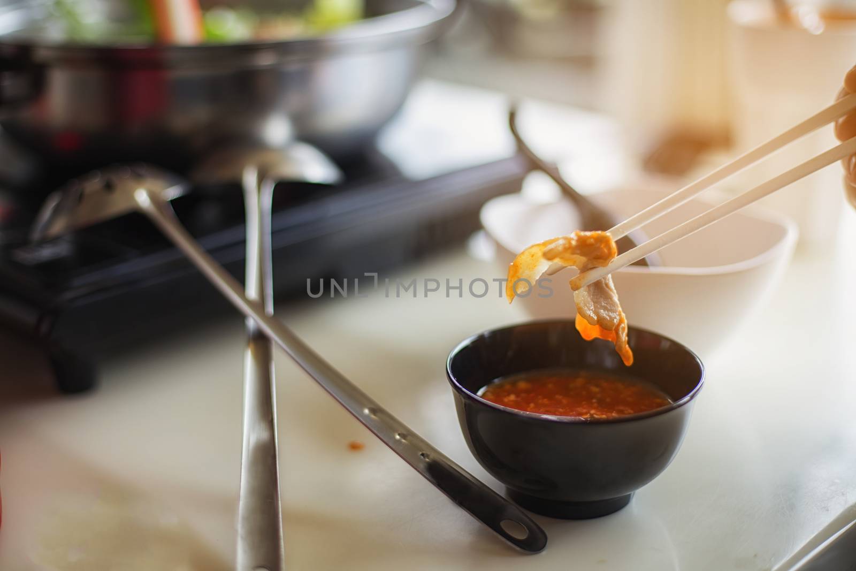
**How wide should I open the fingers to get around the black bowl at (572, 443)?**
9.5 cm.

**Give an estimate of the overall length of the red chili sauce at (574, 393).**
8.6 cm.

**What's the as-the-crow-flies distance from the red chili sauce at (574, 393) to the meat slice with sauce at (587, 297)?**
6.0 cm.

**Determine the length of the white bowl in background at (684, 275).**
14.8 cm.

**How far does the camera sit from the black bowl at (572, 443)?**
52.6 cm.

**how far away is the white bowl in background at (684, 275) from the camera in this shot**
63.0 cm.

**Could you tell me how long the black bowl rim is in the real world?**
10.1 cm.

